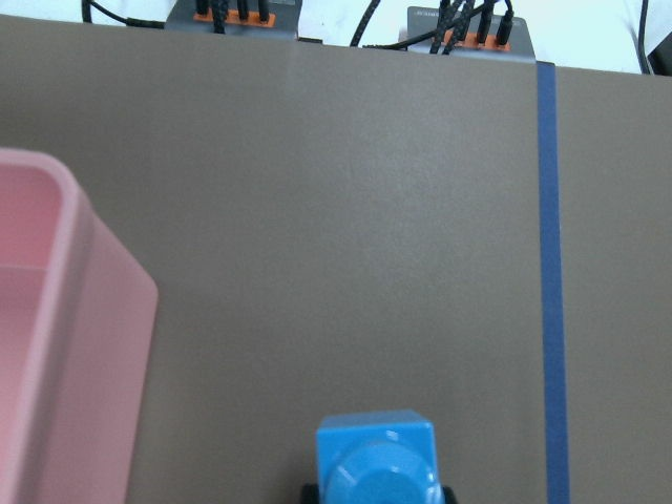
Input: Let me check the distance from the surface at (424, 260) to the surface at (248, 200).
1) 57 mm
2) 147 mm
3) 238 mm
4) 91 mm
Output: 4
Input: whats closer to the camera the surface at (424, 260) or the surface at (131, 365)
1) the surface at (424, 260)
2) the surface at (131, 365)
Output: 2
Input: 120 mm: is the surface at (615, 337) farther than that from the camera?
1) Yes
2) No
Output: 1
